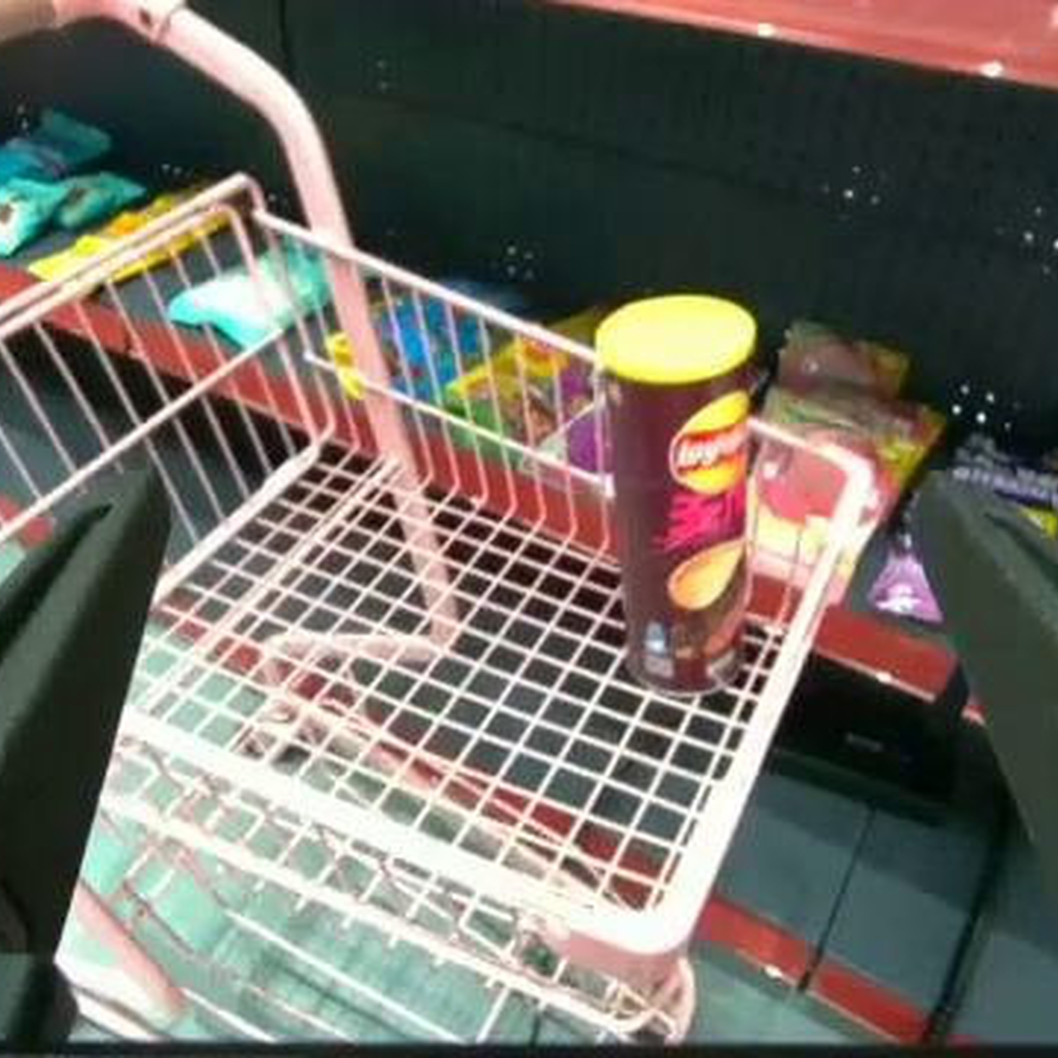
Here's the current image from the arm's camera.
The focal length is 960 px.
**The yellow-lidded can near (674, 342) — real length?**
20.9 cm

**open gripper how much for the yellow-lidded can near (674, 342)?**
6.0 cm

